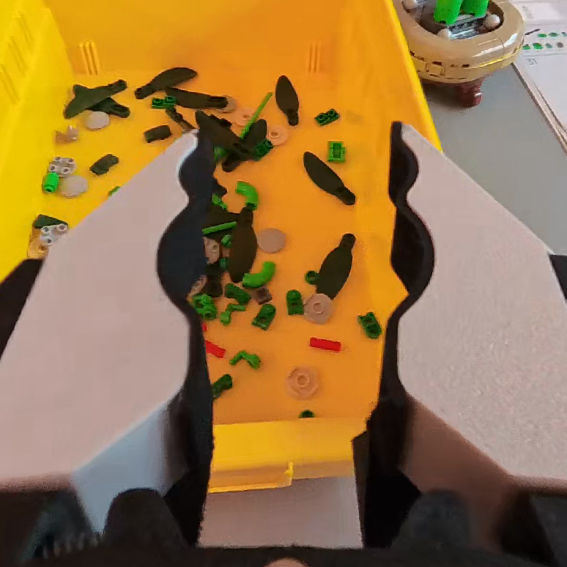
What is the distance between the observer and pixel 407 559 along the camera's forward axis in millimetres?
58

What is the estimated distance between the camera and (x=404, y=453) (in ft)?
0.26

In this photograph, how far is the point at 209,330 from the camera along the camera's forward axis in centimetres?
30.6

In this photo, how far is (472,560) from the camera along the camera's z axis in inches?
2.24

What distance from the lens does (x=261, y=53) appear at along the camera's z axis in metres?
0.40

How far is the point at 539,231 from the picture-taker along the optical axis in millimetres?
346

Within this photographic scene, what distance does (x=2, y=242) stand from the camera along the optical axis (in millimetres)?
294

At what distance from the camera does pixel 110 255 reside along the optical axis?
9.5 centimetres
